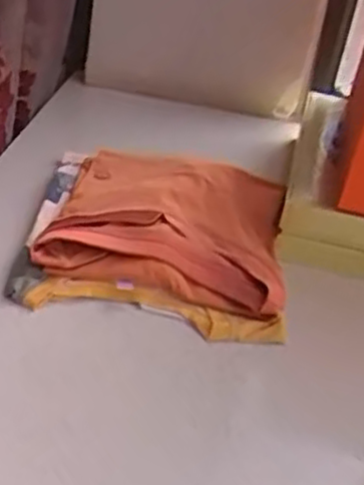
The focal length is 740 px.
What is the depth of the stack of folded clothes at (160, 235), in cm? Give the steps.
Endpoints: (8, 276), (284, 325)
Actual size ≈ 29.0 cm
Apparent size = √((284 − 8)² + (325 − 276)²) = 280 px
Distance from the camera = focal length × actual size ÷ apparent size = 740 × 29.0 ÷ 280 = 76.6 cm
